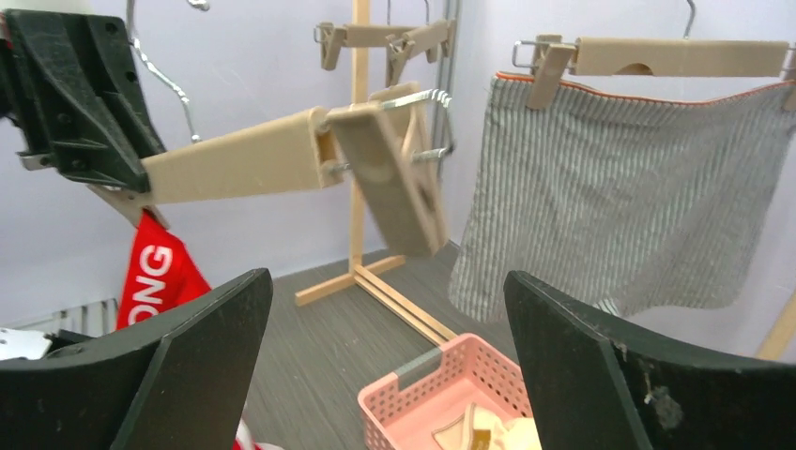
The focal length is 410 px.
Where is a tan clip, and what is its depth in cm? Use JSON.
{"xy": [379, 135], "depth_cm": 11.5}
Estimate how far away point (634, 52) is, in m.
0.33
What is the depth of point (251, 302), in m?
0.13
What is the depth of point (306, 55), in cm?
75.5
